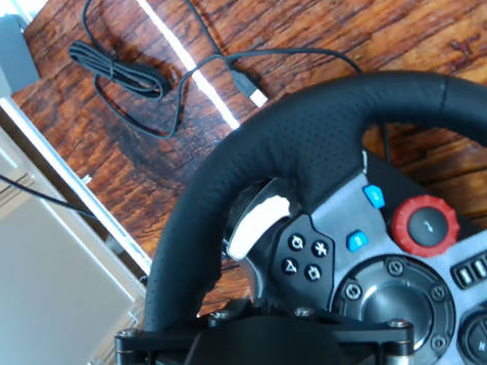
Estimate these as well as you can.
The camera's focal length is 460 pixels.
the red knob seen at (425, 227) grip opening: 1.4 in
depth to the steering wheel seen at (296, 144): 9.8 in
